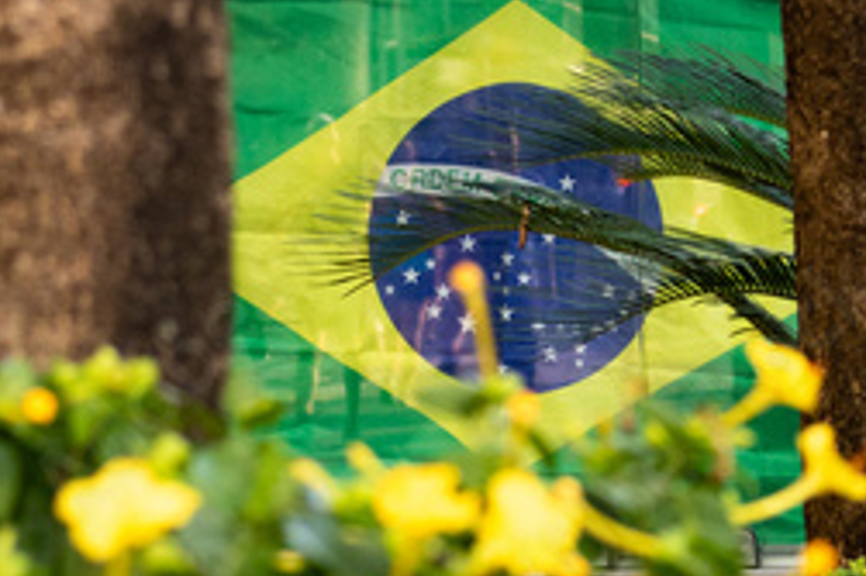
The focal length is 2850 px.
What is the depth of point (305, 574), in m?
1.89
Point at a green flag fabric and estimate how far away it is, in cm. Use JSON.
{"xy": [439, 112], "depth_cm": 416.1}
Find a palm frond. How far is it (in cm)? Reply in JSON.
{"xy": [584, 225], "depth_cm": 370.1}
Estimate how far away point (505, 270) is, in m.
4.17
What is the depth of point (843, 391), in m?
2.81
